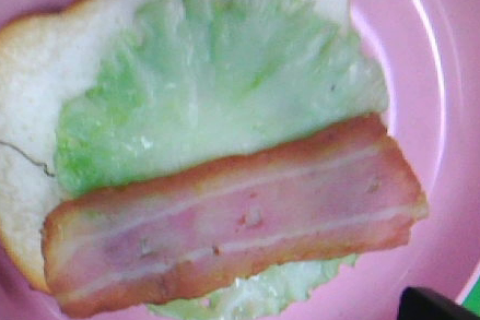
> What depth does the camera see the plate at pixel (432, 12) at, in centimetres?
Roughly 20.0 centimetres
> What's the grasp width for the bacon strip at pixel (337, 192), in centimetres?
Roughly 4.4 centimetres
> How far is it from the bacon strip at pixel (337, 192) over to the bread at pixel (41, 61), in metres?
Roughly 0.112 metres
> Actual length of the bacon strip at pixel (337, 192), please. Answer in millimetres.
Roughly 136 millimetres
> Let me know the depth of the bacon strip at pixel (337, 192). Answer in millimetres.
Roughly 194 millimetres
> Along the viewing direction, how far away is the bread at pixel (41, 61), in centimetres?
Roughly 17.5 centimetres
